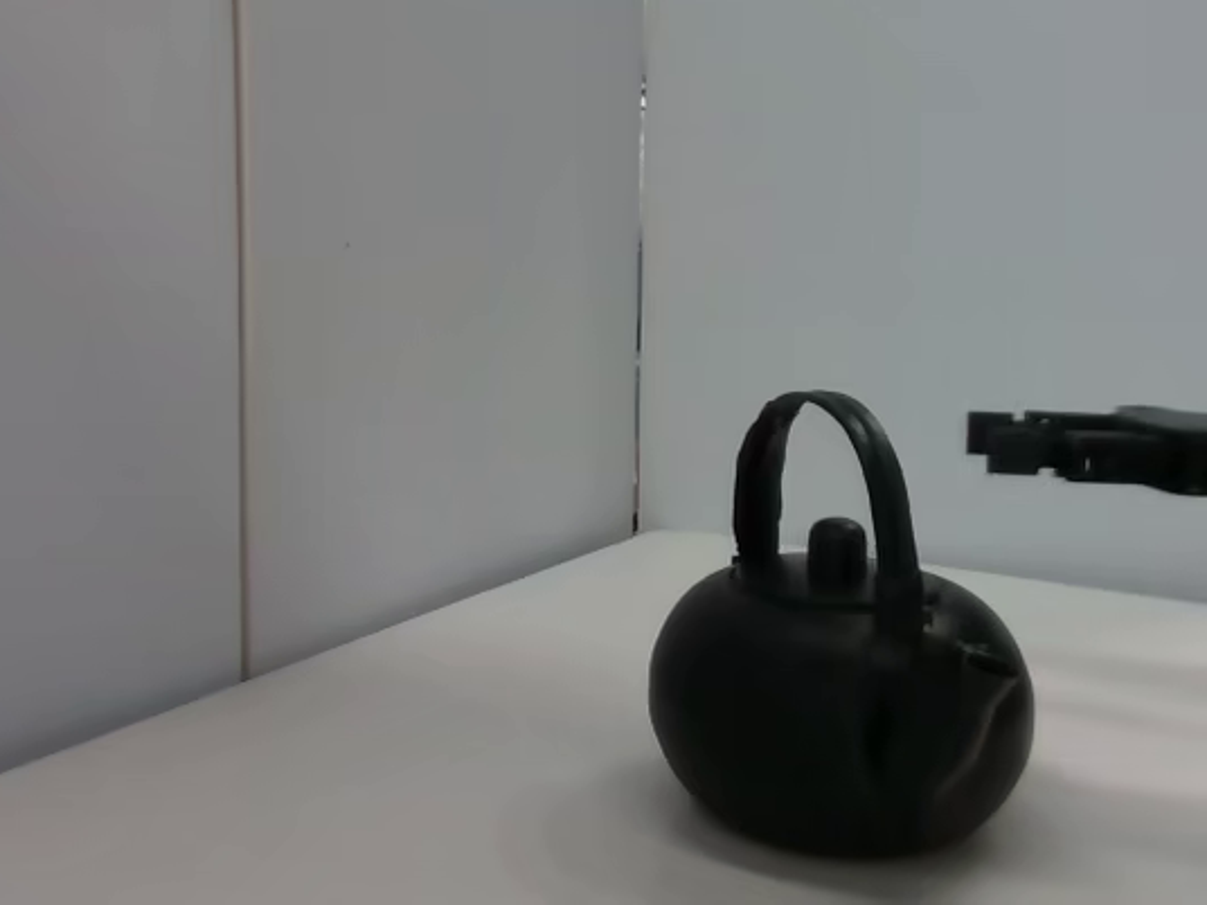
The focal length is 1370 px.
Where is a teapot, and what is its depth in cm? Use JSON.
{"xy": [841, 701], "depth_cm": 43.9}
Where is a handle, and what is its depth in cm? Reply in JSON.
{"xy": [762, 455], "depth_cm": 47.9}
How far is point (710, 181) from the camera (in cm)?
93.2
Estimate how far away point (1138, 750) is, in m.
0.565
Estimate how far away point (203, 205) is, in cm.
62.1
